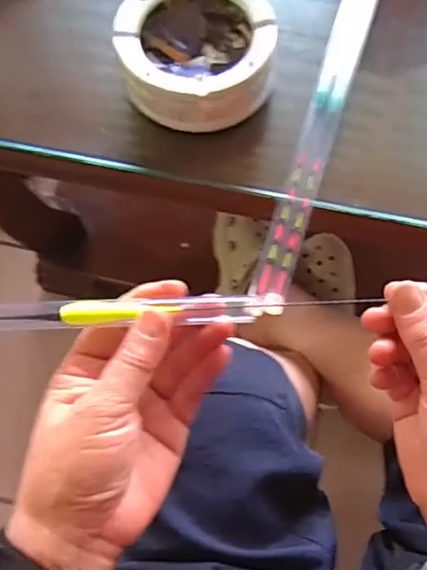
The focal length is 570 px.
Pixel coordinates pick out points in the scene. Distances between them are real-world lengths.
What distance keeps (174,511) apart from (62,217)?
0.566 meters

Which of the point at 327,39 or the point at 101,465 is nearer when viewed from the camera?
the point at 101,465

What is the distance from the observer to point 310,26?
1.944ft

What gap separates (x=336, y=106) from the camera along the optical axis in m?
0.541

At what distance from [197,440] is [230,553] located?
75 millimetres

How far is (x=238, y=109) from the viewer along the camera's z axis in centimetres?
53.6

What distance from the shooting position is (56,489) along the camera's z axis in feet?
0.875

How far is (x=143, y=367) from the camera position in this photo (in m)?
0.288

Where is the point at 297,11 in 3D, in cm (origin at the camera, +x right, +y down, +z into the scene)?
(8.7, -27.4, 60.2)

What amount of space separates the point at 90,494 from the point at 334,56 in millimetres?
474

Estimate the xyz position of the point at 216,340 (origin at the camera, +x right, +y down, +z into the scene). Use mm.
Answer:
(2, 32, 313)

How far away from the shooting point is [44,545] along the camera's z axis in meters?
0.263

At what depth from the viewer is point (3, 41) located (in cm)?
57.9

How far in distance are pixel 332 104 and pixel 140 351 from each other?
0.356 metres

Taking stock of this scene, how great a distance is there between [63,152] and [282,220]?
0.724 feet

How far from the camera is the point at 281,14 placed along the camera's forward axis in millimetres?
603

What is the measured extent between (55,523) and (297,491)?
0.183 meters

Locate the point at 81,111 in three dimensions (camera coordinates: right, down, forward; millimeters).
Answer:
(-124, -164, 584)

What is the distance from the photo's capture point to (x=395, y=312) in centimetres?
28.6
